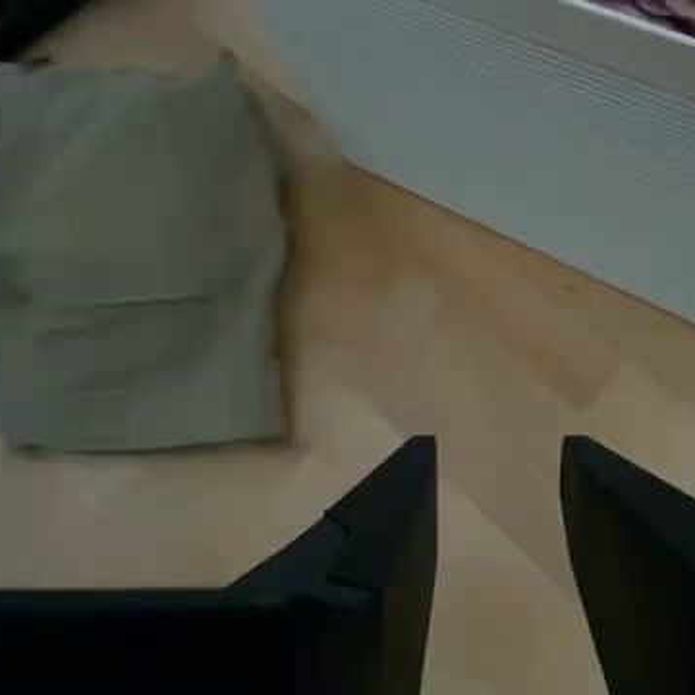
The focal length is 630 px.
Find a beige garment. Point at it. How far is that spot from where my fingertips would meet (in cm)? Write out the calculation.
Where the fingertips would meet: pixel (500, 459), depth: about 10.9 cm
Beige garment: pixel (70, 251), depth: about 33.9 cm
Ahead = object depth - fingertip depth = 33.9 - 10.9 = 23.0 cm
Right of the fingertips: about -21.1 cm
Down from the fingertips: about -7.3 cm
Distance = sqrt(ahead^2 + right^2 + down^2) = sqrt(23.0^2 + (-21.1)^2 + (-7.3)^2) = 32.1 cm
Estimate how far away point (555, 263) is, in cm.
42.0
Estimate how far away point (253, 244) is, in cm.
39.6
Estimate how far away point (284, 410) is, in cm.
40.5
